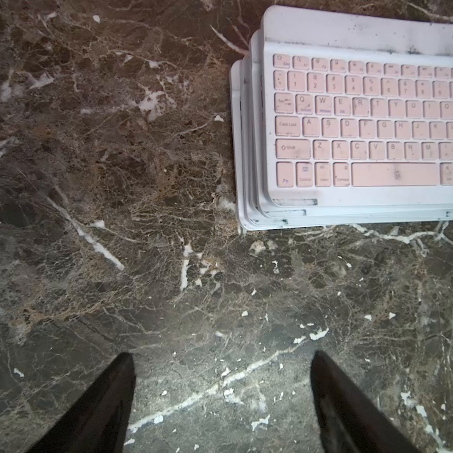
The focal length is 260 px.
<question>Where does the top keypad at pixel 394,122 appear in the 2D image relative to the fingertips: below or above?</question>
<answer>above</answer>
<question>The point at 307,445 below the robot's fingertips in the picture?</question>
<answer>yes</answer>
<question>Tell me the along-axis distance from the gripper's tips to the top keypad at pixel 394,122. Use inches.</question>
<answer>7.2</answer>
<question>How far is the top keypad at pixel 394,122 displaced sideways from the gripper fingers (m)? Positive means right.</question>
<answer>0.158</answer>
